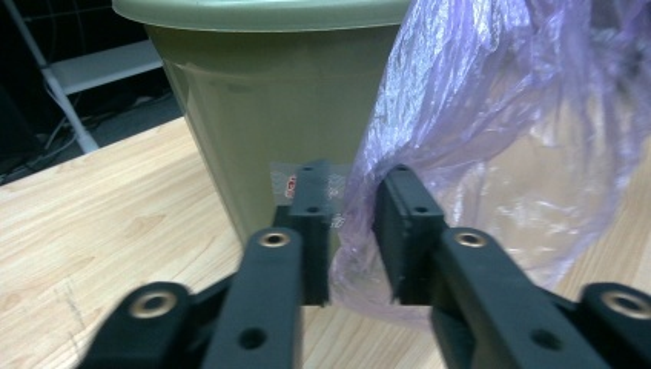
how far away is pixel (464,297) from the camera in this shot 0.061m
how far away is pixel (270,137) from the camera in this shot 0.163m
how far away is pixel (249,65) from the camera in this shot 0.138m
